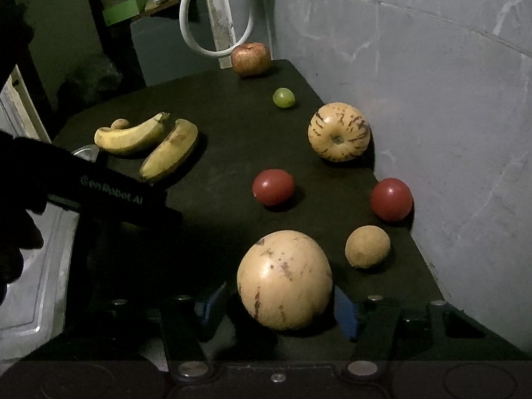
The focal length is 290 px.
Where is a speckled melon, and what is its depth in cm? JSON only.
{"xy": [284, 279], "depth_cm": 13.2}
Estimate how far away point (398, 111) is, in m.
0.186
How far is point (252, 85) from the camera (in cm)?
42.1
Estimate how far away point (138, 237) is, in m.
0.221
